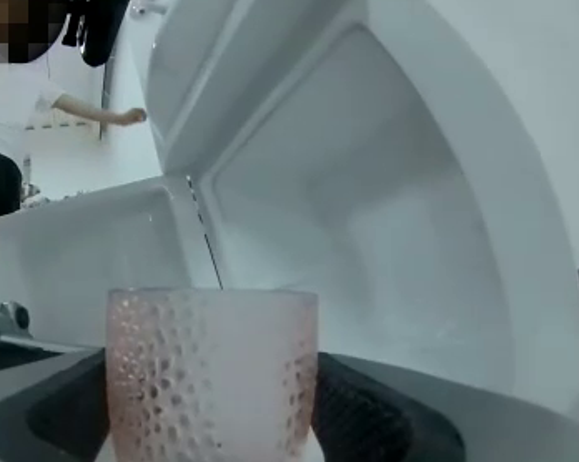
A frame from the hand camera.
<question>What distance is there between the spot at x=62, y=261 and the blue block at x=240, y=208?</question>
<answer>There isn't a blue block in this view.</answer>
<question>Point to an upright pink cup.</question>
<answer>x=210, y=427</answer>
